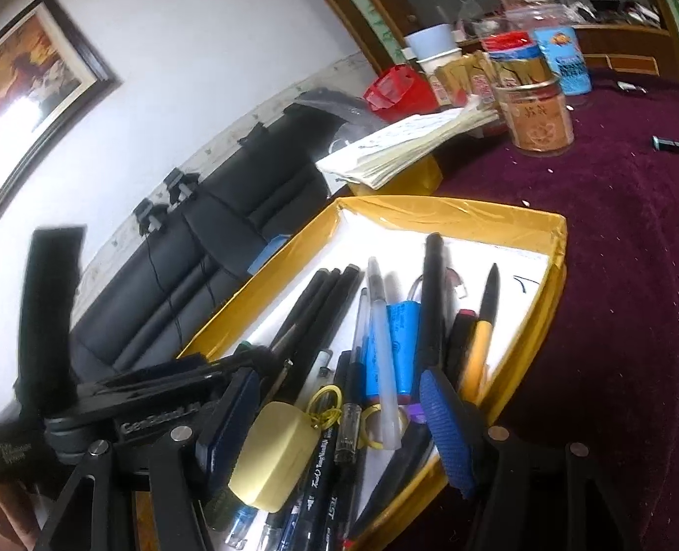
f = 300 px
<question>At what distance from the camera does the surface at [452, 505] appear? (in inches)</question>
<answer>about 4.1 inches</answer>
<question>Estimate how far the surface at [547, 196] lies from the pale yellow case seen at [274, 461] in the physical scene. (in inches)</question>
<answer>about 11.1 inches</answer>
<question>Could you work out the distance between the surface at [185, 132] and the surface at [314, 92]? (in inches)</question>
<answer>about 24.6 inches</answer>
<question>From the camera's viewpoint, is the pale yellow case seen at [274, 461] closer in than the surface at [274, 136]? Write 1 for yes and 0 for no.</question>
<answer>1</answer>
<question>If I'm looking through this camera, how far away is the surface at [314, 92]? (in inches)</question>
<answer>about 49.7 inches</answer>
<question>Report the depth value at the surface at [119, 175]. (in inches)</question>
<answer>about 38.6 inches</answer>
